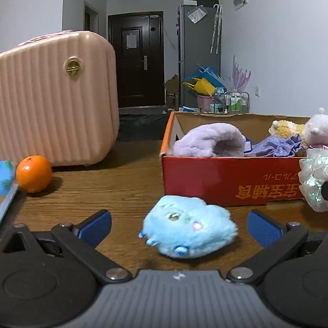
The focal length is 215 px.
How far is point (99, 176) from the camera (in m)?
0.33
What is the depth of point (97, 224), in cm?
11.8
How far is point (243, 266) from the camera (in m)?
0.06
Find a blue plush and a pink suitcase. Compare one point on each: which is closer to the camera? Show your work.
Blue plush: at (190, 228), depth: about 17.8 cm
Pink suitcase: at (44, 102), depth: about 28.9 cm
Compare the depths: 17.8 < 28.9
Answer: blue plush
